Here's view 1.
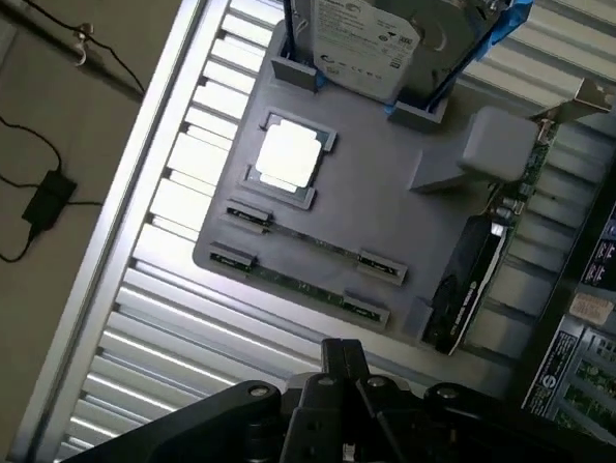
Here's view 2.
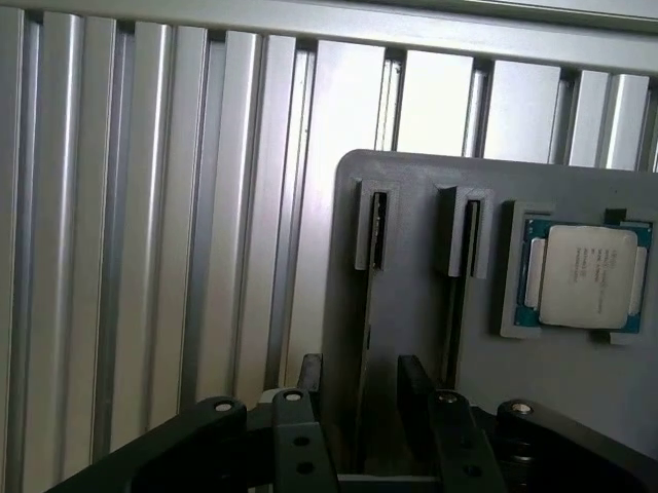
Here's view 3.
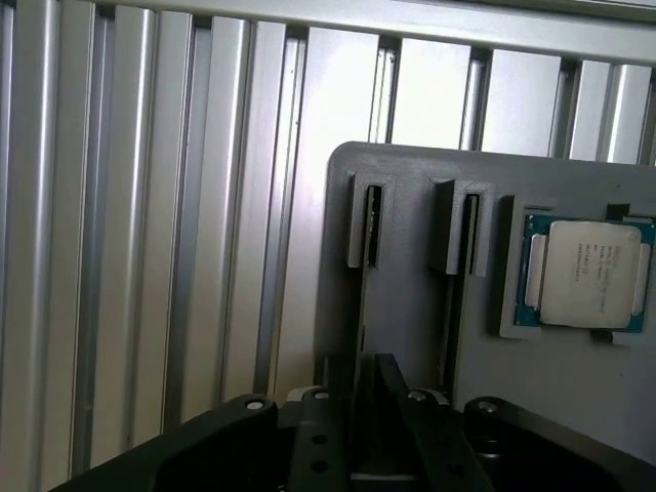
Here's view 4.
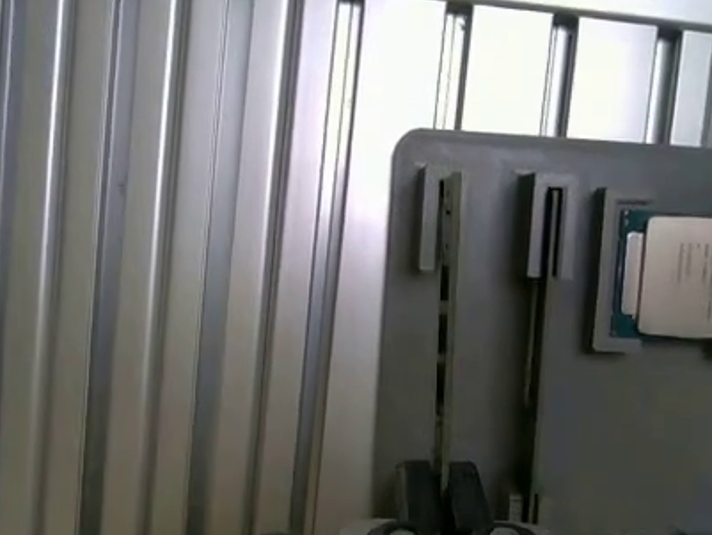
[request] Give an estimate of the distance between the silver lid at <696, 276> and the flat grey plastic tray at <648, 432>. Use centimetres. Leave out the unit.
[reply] 6.1
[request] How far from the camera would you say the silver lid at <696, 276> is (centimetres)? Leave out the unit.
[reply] 23.8
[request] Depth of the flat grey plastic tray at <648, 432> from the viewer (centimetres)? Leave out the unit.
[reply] 25.4
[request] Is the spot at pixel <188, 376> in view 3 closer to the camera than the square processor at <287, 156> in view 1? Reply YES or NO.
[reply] YES.
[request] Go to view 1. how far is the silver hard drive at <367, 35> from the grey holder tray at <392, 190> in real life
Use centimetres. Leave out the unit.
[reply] 12.5
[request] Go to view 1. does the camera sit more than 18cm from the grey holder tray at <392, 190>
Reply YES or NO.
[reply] YES.
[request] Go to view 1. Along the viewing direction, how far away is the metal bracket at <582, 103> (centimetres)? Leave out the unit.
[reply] 20.1
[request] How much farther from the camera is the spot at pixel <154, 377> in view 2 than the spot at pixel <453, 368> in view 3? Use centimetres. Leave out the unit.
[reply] 2.7
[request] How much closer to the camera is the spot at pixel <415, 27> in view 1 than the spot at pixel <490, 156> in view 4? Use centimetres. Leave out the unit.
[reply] 5.0
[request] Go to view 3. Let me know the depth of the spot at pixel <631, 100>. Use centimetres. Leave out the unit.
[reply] 17.7
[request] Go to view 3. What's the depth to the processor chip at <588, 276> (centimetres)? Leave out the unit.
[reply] 15.9
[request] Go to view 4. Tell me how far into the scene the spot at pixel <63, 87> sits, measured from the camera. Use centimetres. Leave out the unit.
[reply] 25.6
